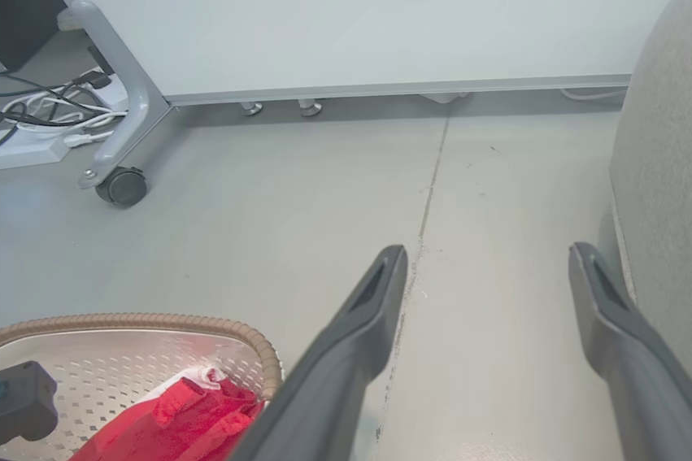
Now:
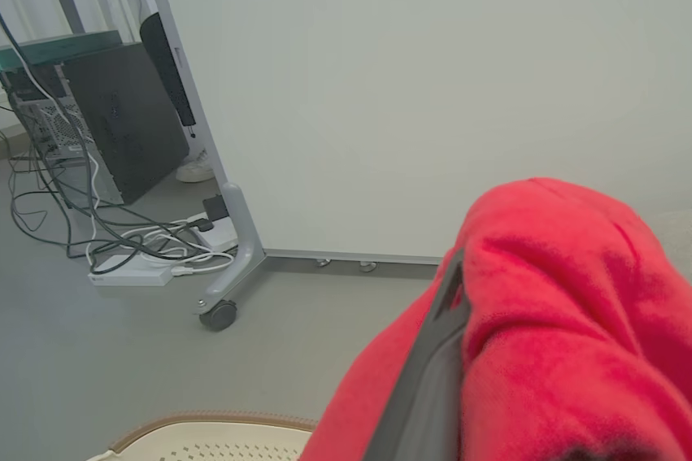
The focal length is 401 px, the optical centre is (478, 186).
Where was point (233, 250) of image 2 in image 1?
[140, 108]
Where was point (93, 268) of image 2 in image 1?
out of view
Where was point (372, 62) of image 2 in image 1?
out of view
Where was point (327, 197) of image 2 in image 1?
[220, 10]
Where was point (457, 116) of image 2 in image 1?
out of view
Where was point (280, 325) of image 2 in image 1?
[205, 191]
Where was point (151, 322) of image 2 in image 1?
[45, 204]
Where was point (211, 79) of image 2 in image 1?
out of view
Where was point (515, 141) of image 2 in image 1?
out of view
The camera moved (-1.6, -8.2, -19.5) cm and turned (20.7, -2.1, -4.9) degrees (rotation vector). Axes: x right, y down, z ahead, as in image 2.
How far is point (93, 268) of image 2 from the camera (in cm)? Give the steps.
Same point in image 1: out of view, so can't triangulate
Depth by eye ≈ 93.2 cm
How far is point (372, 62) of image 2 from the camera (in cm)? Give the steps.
Same point in image 1: out of view, so can't triangulate
Depth by eye ≈ 66.5 cm
